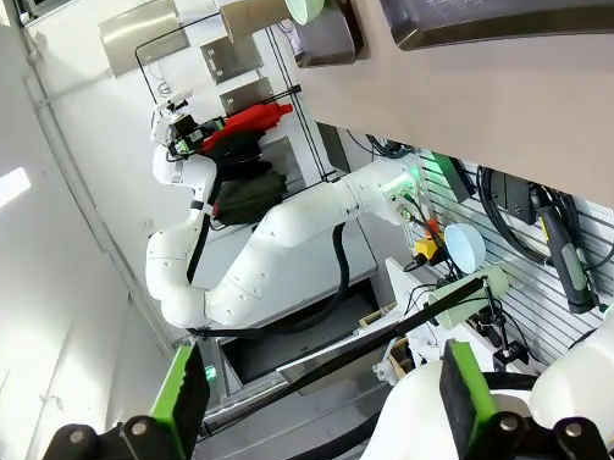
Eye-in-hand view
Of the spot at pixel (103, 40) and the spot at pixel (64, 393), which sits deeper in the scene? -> spot at pixel (103, 40)
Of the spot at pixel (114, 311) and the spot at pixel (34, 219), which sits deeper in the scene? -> spot at pixel (114, 311)
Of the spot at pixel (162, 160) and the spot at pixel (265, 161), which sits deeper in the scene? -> spot at pixel (265, 161)
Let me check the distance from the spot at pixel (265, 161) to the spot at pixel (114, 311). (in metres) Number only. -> 2.12
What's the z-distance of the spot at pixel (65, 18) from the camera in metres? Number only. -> 3.48
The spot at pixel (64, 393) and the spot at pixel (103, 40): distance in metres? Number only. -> 3.16
